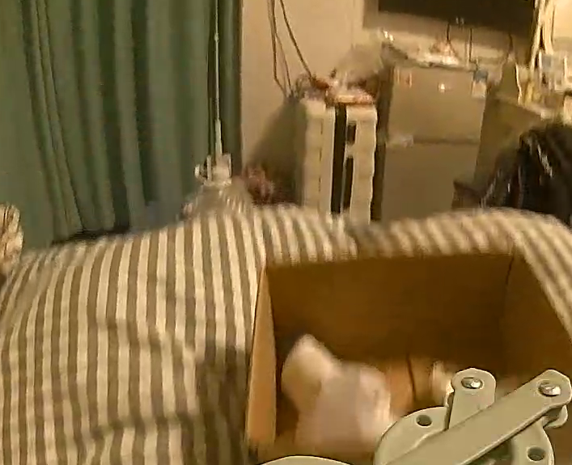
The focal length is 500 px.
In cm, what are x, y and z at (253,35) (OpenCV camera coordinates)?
(-15.6, -87.5, 207.5)

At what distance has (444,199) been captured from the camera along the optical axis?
79.82 inches

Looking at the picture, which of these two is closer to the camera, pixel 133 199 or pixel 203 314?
pixel 203 314

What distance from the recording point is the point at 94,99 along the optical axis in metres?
2.10

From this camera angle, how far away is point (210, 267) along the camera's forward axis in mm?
502

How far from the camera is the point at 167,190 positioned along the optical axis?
2284 mm

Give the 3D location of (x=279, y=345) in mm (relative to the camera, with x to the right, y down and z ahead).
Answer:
(-6, 101, 438)

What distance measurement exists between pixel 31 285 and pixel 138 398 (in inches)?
9.15

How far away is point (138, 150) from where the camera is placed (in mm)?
2244

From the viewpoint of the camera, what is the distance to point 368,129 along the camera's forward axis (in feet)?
6.00

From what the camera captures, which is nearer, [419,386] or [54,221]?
[419,386]

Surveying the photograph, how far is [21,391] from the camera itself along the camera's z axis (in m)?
0.38

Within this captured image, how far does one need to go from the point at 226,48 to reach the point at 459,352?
1963 millimetres

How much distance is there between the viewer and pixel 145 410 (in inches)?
13.96

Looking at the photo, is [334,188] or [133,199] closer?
[334,188]

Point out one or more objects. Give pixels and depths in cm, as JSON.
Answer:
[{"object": "open cardboard box", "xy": [548, 315], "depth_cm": 33.6}]

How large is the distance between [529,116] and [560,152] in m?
0.78

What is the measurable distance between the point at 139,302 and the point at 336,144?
1482 mm
